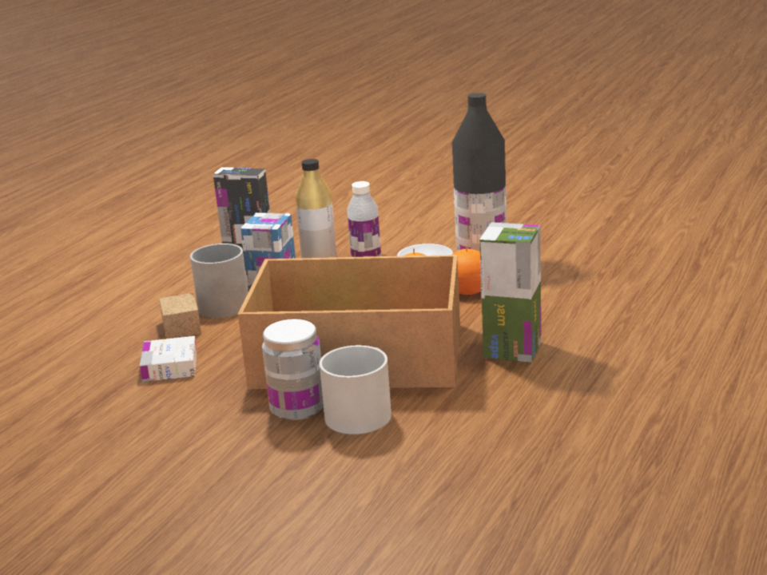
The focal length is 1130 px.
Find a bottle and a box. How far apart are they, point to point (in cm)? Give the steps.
Bottle: pixel (478, 174), depth ≈ 186.1 cm
Box: pixel (266, 241), depth ≈ 189.6 cm
Offset across the image ≈ 36.8 cm
Depth offset = 189.6 - 186.1 = 3.5 cm
Straight-line distance = sqrt(offset across the image^2 + depth offset^2) = sqrt(36.8^2 + 3.5^2) = 37.0 cm
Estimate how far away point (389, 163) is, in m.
2.574
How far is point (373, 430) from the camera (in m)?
1.503
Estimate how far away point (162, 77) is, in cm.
354.1
